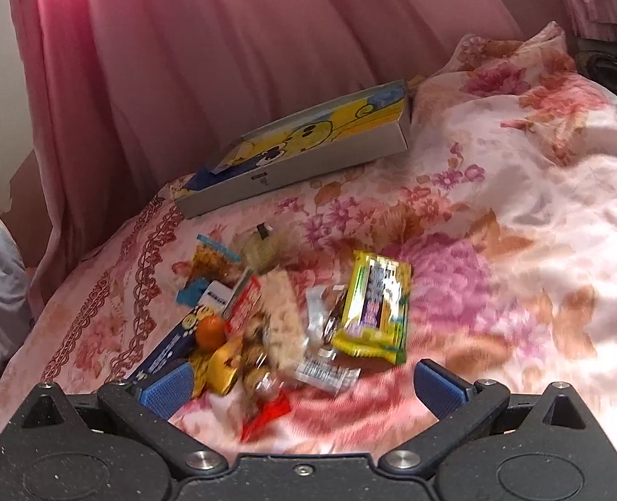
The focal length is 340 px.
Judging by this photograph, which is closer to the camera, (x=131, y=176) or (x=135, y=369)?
(x=135, y=369)

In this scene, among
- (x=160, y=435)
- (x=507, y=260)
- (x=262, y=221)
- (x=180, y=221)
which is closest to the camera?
(x=160, y=435)

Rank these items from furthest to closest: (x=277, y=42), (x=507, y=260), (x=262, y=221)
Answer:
(x=277, y=42) → (x=262, y=221) → (x=507, y=260)

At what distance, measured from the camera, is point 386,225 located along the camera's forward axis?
0.339 metres

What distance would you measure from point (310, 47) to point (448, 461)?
725 mm

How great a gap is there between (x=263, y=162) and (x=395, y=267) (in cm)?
34.0

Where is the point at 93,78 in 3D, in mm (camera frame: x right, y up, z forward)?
(-477, 401, 579)

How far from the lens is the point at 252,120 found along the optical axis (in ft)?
2.411

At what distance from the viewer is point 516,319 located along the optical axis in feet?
0.694

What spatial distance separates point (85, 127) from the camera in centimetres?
60.6

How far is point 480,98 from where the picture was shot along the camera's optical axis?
402 mm

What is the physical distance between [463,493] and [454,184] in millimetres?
334

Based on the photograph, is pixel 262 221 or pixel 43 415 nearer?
pixel 43 415

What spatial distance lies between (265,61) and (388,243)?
522 millimetres

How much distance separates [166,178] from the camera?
0.738 metres

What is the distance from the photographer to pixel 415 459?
5.4 centimetres

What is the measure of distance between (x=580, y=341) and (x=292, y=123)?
589 millimetres

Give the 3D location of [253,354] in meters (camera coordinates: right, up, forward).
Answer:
(-0.042, -0.078, 0.247)

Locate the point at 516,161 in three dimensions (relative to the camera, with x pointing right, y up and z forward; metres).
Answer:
(0.214, 0.097, 0.295)

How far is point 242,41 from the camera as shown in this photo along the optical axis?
0.605m

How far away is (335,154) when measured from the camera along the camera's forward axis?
0.375 meters

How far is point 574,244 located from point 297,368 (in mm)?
252

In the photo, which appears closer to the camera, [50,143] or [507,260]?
[507,260]
